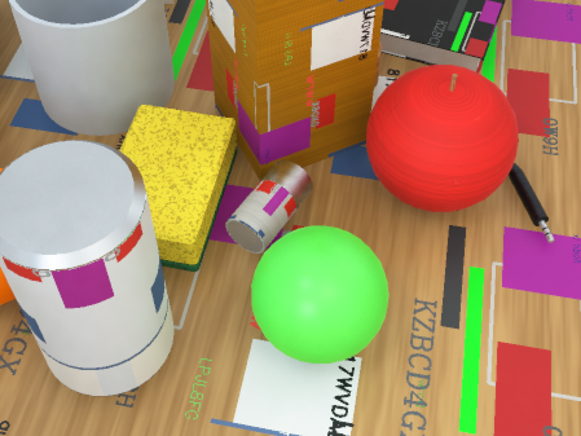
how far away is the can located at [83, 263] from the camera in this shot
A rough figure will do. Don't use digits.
Thirty-two centimetres.
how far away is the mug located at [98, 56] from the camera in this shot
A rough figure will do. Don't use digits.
Forty-six centimetres.
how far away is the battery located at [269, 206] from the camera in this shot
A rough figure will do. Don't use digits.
Forty-five centimetres.
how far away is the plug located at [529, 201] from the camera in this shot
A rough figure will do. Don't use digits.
Forty-eight centimetres.
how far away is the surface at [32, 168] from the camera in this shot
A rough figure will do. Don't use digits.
Thirty-four centimetres.
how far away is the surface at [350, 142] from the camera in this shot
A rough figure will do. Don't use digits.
Fifty centimetres.
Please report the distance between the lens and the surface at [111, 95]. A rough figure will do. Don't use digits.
Forty-nine centimetres.
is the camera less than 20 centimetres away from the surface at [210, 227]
No.
